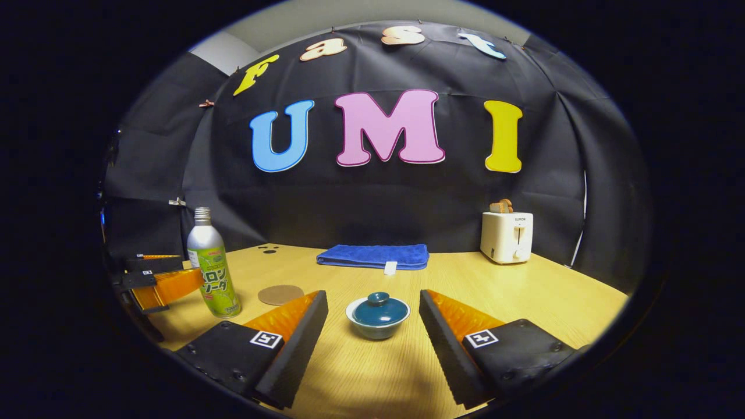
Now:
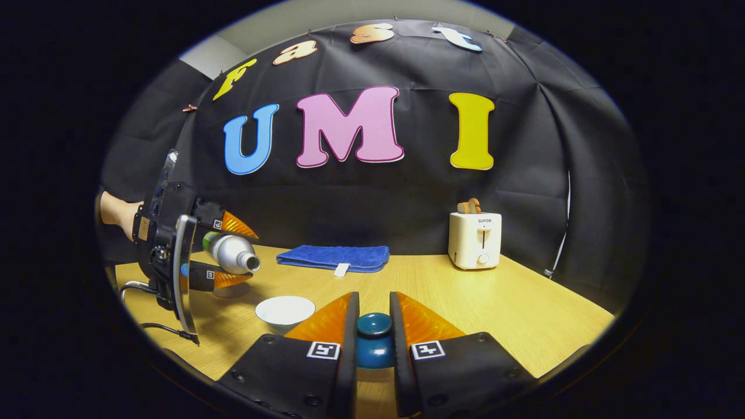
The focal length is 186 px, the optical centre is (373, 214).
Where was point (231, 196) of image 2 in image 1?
[260, 195]
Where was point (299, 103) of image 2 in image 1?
[337, 101]
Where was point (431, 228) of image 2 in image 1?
[463, 227]
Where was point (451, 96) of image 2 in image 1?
[486, 104]
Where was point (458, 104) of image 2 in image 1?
[492, 111]
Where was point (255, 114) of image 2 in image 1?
[287, 110]
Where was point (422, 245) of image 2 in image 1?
[455, 243]
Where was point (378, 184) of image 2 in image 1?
[419, 184]
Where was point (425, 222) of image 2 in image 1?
[457, 221]
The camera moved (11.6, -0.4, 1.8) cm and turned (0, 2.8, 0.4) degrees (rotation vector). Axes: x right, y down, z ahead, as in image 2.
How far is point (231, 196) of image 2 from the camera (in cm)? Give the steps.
Match in image 1: (260, 195)
Lens distortion: too large to triangulate
Depth by eye ≈ 72.2 cm
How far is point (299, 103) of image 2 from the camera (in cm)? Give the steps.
Match in image 1: (337, 101)
Lens distortion: too large to triangulate
Depth by eye ≈ 58.1 cm
